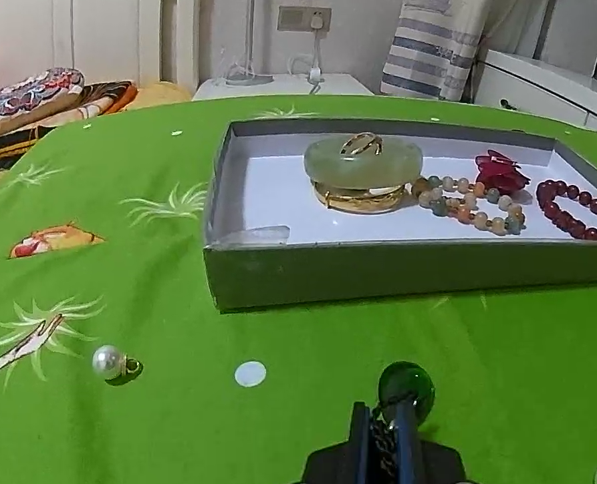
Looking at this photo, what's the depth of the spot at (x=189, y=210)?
The estimated depth of the spot at (x=189, y=210) from the camera is 0.25 meters.
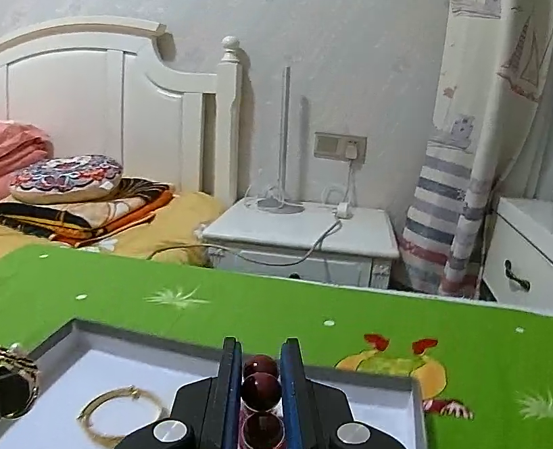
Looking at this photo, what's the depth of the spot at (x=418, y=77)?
The estimated depth of the spot at (x=418, y=77) from the camera is 1.27 meters.
